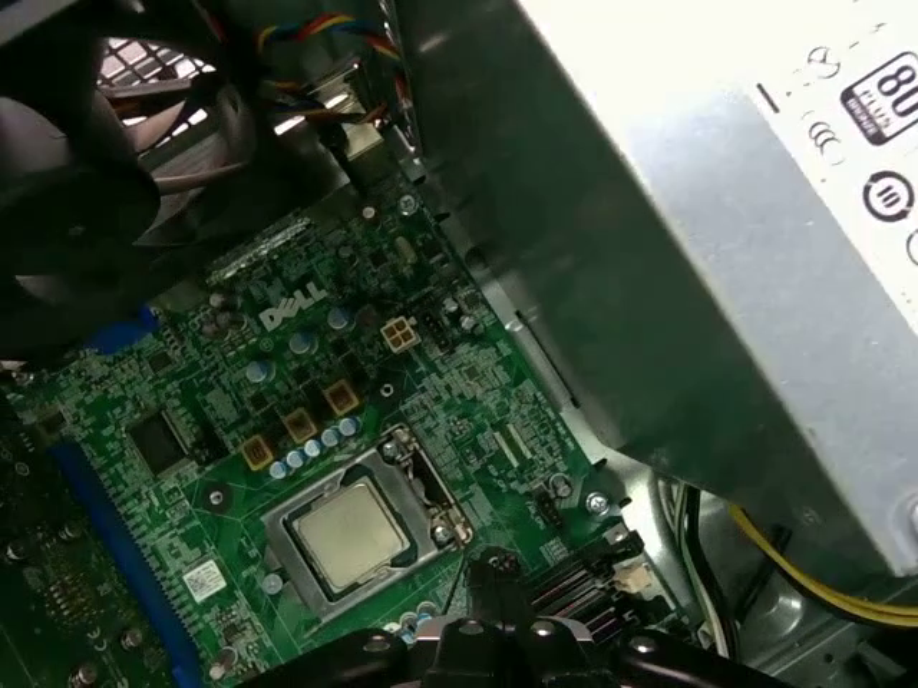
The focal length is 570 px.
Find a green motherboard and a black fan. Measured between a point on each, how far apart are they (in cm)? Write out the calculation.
Green motherboard: at (330, 423), depth ≈ 21.0 cm
Black fan: at (88, 228), depth ≈ 12.0 cm
Gap across the image ≈ 6.2 cm
Depth gap = 21.0 − 12.0 = 9.0 cm
Straight-line distance = √(gap across the image² + depth gap²) = √(6.2² + 9.0²) = 10.9 cm
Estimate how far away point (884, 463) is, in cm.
7.1
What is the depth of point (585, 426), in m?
0.221
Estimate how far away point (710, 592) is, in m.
0.205
